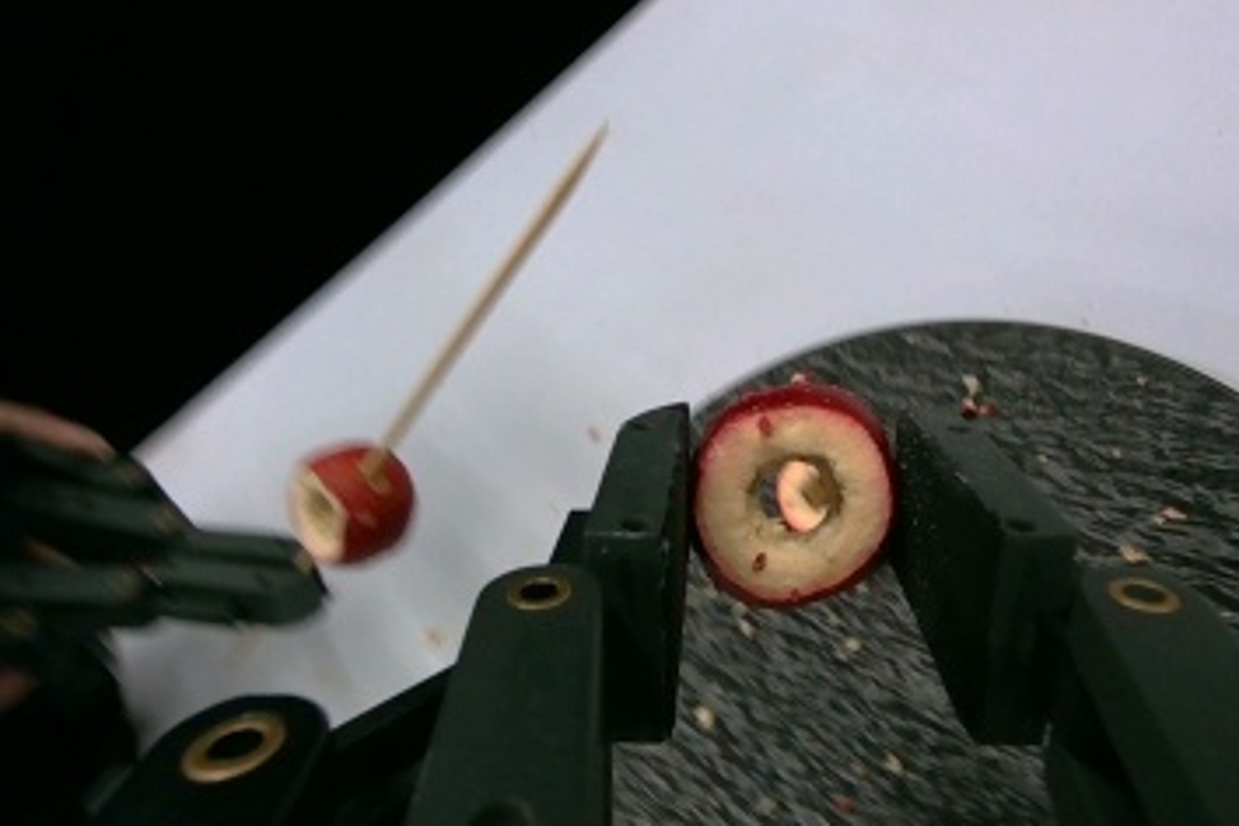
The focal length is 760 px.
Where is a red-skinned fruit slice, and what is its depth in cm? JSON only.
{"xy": [792, 491], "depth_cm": 9.9}
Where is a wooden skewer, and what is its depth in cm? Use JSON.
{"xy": [565, 187], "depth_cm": 41.2}
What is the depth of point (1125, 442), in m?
0.185
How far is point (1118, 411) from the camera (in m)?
0.189
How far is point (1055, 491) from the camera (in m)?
0.190
